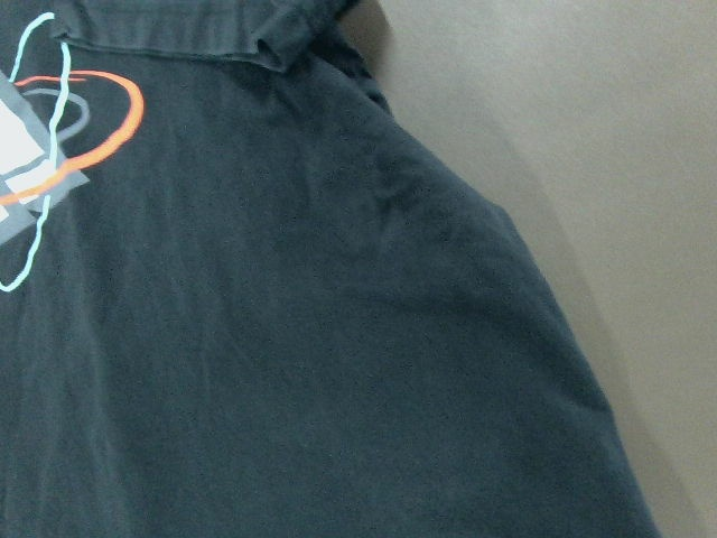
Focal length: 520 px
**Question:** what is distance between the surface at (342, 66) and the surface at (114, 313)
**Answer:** 7 inches

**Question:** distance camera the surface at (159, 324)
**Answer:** 10 inches

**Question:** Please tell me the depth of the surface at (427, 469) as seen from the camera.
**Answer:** 9 inches

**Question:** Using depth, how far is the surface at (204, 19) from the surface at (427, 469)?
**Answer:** 9 inches

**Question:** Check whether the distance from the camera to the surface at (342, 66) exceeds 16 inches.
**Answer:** No

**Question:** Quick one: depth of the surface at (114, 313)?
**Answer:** 11 inches

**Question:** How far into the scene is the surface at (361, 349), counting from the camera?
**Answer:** 9 inches

